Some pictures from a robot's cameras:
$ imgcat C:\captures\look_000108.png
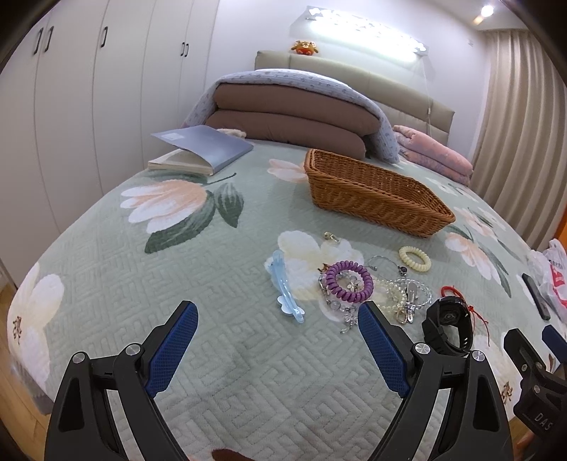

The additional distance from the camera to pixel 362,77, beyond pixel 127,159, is 12.3 inches.
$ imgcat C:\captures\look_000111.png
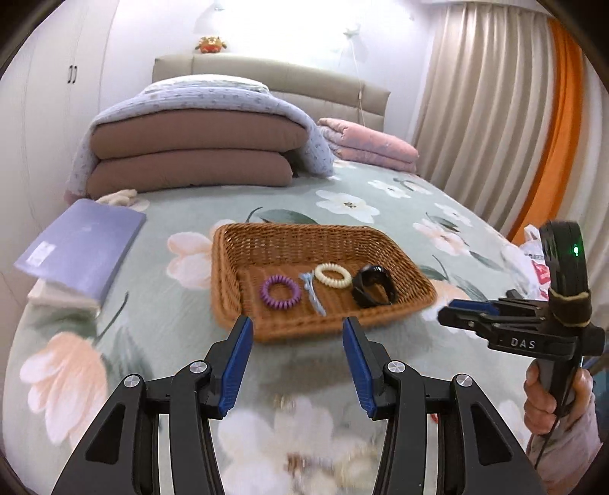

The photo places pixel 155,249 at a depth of 13.5 inches.
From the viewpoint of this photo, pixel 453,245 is 23.0 inches away.
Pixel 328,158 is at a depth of 28.6 inches.
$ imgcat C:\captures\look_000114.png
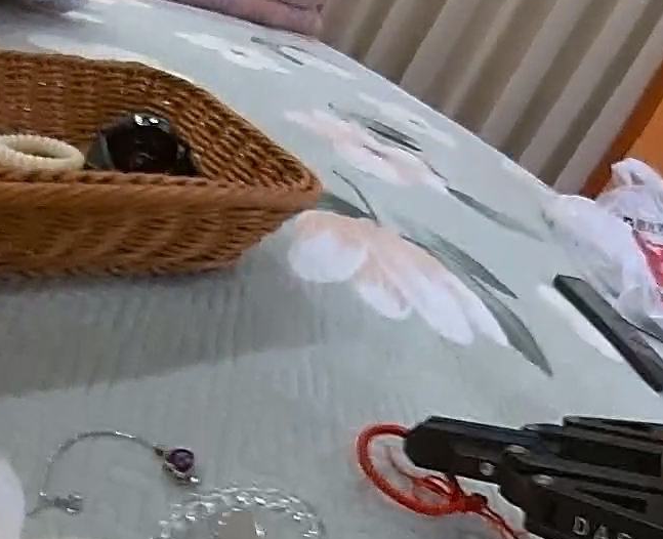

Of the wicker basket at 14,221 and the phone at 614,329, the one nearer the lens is the wicker basket.
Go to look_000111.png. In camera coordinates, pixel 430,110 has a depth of 63.5 inches.
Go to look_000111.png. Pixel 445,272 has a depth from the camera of 17.7 inches.
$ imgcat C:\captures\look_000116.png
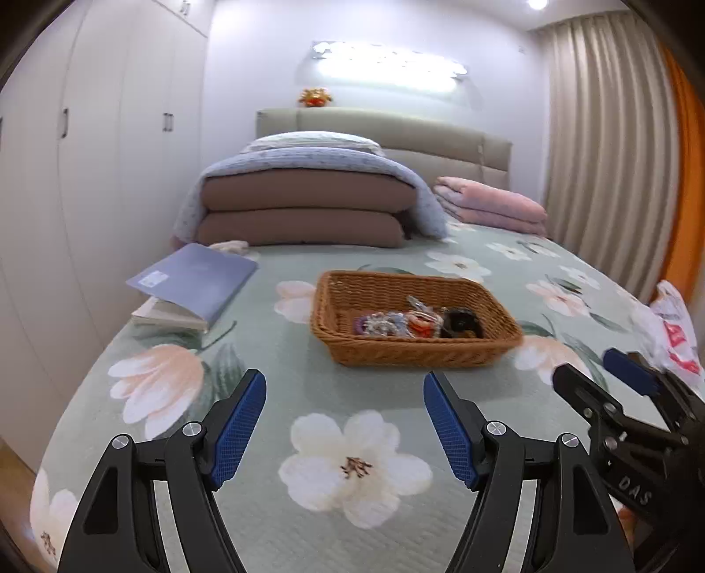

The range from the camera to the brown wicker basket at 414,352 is 12.3 inches.
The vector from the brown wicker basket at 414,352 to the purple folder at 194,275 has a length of 16.2 inches.
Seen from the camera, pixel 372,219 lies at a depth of 29.4 inches.
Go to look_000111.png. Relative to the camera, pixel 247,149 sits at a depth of 23.2 inches.
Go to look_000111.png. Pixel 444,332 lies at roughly 12.1 inches from the camera.
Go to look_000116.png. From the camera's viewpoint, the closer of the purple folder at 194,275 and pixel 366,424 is pixel 366,424.
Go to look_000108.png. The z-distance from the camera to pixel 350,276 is 9.0 inches.
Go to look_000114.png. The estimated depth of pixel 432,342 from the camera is 14.8 inches.
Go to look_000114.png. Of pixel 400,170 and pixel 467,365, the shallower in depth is pixel 467,365.
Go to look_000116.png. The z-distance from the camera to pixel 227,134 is 62.2 inches.
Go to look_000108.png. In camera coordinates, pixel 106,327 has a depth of 5.2 inches.
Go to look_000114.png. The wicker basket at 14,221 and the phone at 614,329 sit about 21.4 inches from each other.
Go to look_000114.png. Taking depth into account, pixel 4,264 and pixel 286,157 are 6.4 inches apart.
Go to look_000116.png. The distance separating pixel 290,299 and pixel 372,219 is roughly 15.5 inches.
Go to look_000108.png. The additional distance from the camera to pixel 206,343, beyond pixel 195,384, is 1.1 inches.
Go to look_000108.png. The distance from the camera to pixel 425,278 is 9.7 inches.
